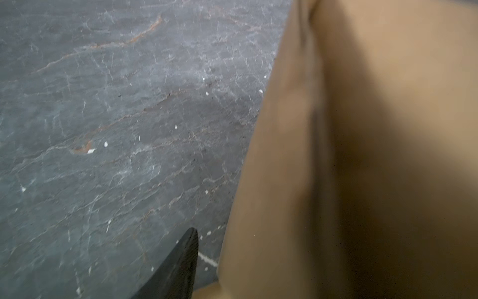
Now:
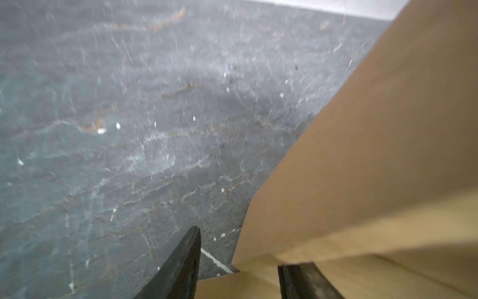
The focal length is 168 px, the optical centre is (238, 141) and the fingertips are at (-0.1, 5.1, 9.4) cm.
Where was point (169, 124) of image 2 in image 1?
[153, 136]
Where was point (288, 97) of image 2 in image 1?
[267, 92]
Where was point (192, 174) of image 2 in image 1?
[177, 180]
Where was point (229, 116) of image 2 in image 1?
[210, 120]
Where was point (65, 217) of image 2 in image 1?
[67, 232]
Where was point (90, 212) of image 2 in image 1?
[88, 226]
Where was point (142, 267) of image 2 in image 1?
[137, 269]
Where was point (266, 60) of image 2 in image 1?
[244, 57]
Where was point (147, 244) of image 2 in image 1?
[140, 248]
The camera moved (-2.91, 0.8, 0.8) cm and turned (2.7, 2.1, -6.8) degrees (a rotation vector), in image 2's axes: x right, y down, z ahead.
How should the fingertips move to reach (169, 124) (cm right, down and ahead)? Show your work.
In image 1: (153, 136)
Lens distortion: small
Corrected for the turn = (153, 136) rotated by (-2.7, -2.1, 6.8) degrees = (146, 133)
Shift in x = 146 - 169 = -23 px
Pixels from centre = 146 - 238 = -92 px
Depth = (focal length * move right - pixels from centre * move ahead) / shift = (168 * (-2.91) - (-92) * 0.8) / (-23) = (-488.88 - (-73.6)) / (-23) = -415.28 / (-23) = 18.1 cm
Right of the camera = (x - centre x) * depth / focal length = (169 - 238) * 18.1 / 168 = -7.4 cm
Down from the camera = (y - centre y) * depth / focal length = (124 - 141) * 18.1 / 168 = -1.8 cm
From the fingertips = (right, down, depth) - fingertips = (-7.4, -1.8, 18.1) - (-0.1, 5.1, 9.4) = (-7.3, -6.9, 8.7) cm
Would the fingertips close on that exact spot? no
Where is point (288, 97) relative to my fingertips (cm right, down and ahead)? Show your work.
In image 1: (267, 92)
Lens distortion: small
Corrected for the turn = (267, 92) rotated by (-2.7, -2.1, 6.8) degrees = (265, 104)
Shift in x = 265 - 288 = -23 px
Pixels from centre = 265 - 238 = 27 px
Depth = (focal length * move right - pixels from centre * move ahead) / shift = (168 * (-2.91) - 27 * 0.8) / (-23) = (-488.88 - 21.6) / (-23) = -510.48 / (-23) = 22.2 cm
Right of the camera ≈ 6.5 cm
Down from the camera ≈ -5.5 cm
From the fingertips = (right, down, depth) - fingertips = (6.5, -5.5, 22.2) - (-0.1, 5.1, 9.4) = (6.6, -10.6, 12.8) cm
Would the fingertips close on that exact spot? no
